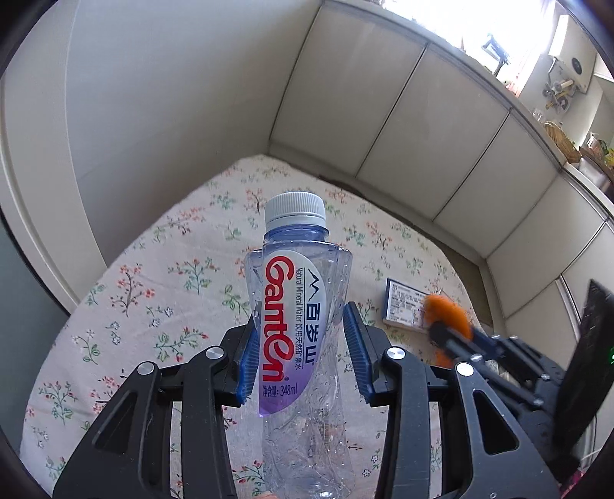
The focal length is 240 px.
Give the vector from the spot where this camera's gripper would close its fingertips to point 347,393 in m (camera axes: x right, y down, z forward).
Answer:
(0.041, 0.109, 0.075)

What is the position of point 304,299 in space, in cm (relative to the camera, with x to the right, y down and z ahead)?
(-0.1, 1.9, 9.1)

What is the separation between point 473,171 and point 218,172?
0.934 m

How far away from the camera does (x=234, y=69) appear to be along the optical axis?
410 mm

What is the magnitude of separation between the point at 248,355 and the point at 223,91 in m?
0.567

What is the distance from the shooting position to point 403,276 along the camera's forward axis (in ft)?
1.111

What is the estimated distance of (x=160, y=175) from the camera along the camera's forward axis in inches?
15.52

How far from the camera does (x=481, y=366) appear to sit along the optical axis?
4.32 inches

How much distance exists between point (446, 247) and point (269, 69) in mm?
1045

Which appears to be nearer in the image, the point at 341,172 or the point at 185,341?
the point at 185,341

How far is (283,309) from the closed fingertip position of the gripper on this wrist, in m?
0.043

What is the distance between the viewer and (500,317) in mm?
740

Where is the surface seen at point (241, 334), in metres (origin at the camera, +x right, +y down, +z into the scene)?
(-0.027, 0.034, 0.090)

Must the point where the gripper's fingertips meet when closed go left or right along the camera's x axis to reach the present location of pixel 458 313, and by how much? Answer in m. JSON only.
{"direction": "right", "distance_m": 0.113}

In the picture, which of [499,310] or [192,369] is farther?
[499,310]

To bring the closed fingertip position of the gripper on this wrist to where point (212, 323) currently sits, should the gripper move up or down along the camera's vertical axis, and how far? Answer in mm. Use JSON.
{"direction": "down", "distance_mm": 35}

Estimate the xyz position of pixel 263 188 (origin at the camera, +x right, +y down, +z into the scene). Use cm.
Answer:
(-6.9, -9.9, 36.4)

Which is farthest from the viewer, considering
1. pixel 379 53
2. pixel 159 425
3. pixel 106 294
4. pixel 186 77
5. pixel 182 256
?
pixel 379 53

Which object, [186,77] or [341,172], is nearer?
[186,77]

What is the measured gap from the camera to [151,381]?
55 millimetres

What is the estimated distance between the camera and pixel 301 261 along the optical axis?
3.63 inches

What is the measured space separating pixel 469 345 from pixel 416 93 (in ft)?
2.748

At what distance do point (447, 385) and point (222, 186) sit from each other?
36.3 centimetres

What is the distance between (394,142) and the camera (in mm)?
780

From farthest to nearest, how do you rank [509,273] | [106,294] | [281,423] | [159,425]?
1. [509,273]
2. [106,294]
3. [281,423]
4. [159,425]

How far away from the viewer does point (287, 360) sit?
89 mm

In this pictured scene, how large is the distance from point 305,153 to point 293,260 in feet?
3.034
